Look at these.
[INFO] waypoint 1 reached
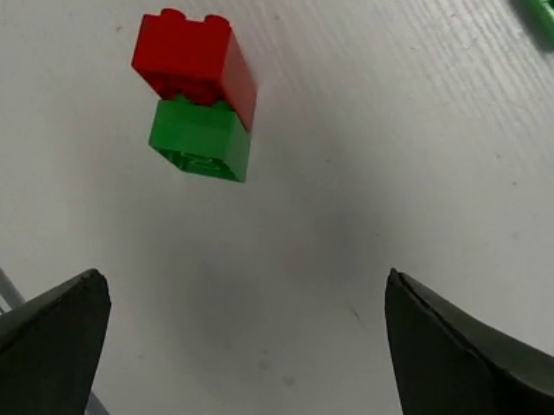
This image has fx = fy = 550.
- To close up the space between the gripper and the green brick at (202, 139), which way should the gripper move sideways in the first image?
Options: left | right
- left
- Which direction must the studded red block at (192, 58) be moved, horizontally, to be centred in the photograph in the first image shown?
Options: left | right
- right
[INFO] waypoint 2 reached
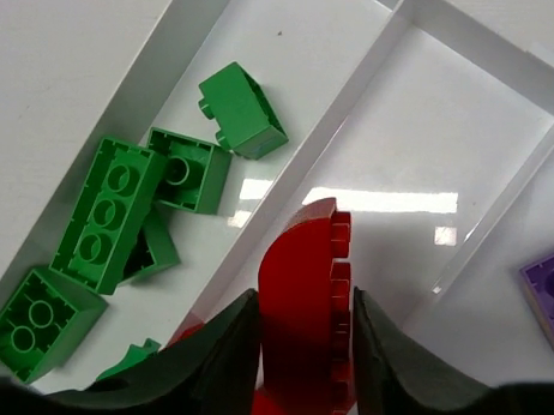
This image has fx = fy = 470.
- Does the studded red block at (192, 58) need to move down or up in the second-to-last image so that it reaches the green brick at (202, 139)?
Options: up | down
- down
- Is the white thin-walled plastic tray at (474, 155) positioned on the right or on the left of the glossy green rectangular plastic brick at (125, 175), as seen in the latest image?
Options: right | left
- right
